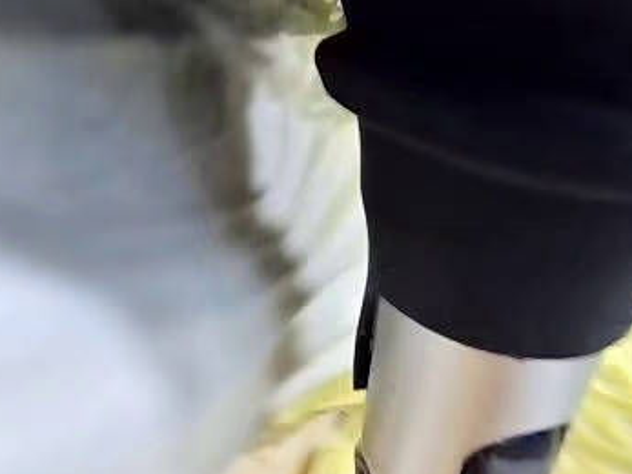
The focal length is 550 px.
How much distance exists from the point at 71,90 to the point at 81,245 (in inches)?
1.40

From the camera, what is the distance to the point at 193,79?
146mm

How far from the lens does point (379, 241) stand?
10.7cm

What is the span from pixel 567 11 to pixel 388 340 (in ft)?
0.237

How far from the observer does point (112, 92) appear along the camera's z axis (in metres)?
0.131

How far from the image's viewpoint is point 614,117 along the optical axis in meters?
0.069

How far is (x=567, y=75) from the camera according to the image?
71 millimetres

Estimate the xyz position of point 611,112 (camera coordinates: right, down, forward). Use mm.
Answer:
(38, -16, 69)

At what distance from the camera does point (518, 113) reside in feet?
0.240

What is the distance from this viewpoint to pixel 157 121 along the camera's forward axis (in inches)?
5.54

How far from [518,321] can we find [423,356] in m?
0.022

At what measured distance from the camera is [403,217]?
0.324 ft

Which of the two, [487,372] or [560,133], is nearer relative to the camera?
[560,133]

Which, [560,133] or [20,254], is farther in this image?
[20,254]

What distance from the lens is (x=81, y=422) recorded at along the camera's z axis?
130 millimetres

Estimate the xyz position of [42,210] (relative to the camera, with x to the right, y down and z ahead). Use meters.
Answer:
(-0.059, -0.006, 0.121)

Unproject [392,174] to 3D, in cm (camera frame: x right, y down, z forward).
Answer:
(1.3, -1.1, 9.5)

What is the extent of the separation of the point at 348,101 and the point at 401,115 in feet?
0.035

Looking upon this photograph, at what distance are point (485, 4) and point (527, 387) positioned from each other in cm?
7.5

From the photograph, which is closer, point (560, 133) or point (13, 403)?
point (560, 133)

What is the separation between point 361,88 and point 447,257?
34mm
